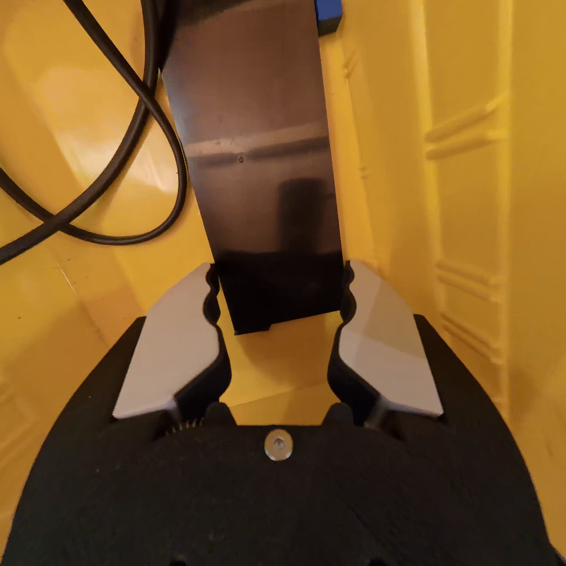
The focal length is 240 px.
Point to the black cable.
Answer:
[147,122]

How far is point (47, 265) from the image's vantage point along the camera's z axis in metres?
0.133

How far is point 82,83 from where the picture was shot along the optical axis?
0.114 m

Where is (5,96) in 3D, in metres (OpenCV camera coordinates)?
(-0.133, -0.089, 0.114)

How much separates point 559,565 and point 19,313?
16.58 inches

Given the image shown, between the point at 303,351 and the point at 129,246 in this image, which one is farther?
the point at 303,351

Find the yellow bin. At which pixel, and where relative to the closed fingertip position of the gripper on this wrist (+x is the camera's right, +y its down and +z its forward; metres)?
(459, 214), offset (0.060, -0.013, -0.066)

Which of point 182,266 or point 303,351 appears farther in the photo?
point 303,351

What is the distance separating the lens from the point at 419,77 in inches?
3.00

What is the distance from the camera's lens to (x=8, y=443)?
103 millimetres

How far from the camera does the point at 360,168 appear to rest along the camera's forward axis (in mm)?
129

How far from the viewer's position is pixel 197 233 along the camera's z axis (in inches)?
5.44

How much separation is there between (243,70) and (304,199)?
0.063 metres

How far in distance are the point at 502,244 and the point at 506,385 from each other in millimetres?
50

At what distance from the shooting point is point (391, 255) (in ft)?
0.420

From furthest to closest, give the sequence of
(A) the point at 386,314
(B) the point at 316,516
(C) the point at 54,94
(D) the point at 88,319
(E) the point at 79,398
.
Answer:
1. (D) the point at 88,319
2. (C) the point at 54,94
3. (A) the point at 386,314
4. (E) the point at 79,398
5. (B) the point at 316,516

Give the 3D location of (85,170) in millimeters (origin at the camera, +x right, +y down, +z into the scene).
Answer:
(-104, -59, 125)

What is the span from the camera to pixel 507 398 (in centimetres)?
8.2

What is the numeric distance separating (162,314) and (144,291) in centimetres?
7.1
